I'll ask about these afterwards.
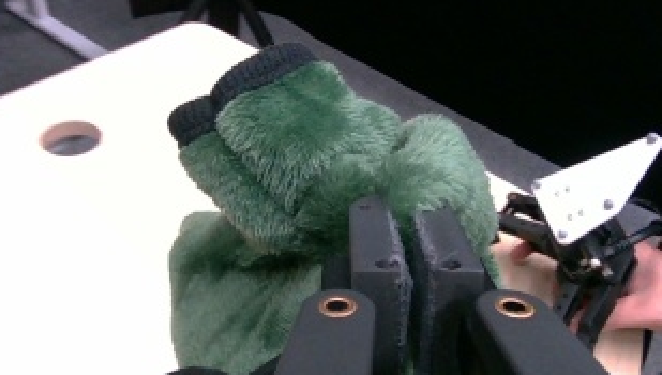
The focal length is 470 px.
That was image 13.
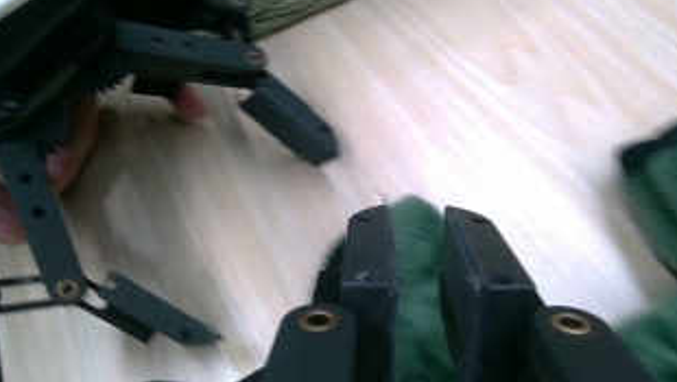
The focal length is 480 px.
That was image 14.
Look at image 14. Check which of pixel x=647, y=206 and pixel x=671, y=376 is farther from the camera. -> pixel x=647, y=206
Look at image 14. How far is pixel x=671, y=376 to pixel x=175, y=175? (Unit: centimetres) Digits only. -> 19.6
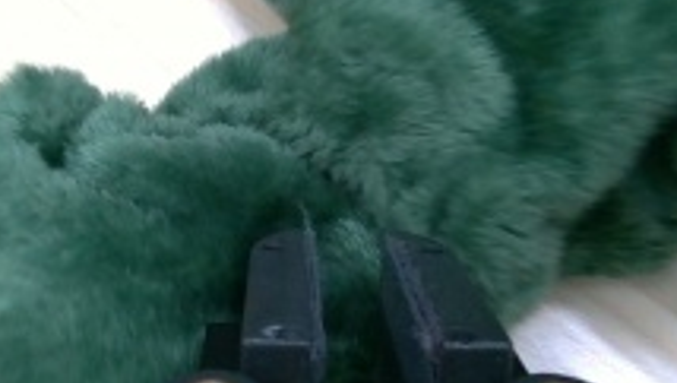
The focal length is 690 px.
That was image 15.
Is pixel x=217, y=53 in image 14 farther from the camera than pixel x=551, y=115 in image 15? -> yes
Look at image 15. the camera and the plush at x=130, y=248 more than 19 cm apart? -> no
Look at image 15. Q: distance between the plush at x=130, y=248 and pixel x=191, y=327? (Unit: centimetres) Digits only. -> 2.1
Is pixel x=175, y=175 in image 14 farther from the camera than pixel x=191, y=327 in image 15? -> yes
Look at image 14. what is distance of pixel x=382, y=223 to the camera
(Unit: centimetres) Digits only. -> 9.3
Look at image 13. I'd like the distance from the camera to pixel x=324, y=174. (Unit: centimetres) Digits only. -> 12.4
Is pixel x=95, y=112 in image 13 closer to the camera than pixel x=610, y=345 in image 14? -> no
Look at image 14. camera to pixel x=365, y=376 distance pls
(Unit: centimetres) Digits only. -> 7.3
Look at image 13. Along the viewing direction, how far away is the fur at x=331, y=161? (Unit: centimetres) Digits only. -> 12.6
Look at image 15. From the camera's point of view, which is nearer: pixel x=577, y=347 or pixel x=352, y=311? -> pixel x=352, y=311
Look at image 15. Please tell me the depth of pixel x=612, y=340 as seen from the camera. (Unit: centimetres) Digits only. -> 13.7
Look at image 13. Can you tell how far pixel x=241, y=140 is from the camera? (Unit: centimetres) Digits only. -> 12.8
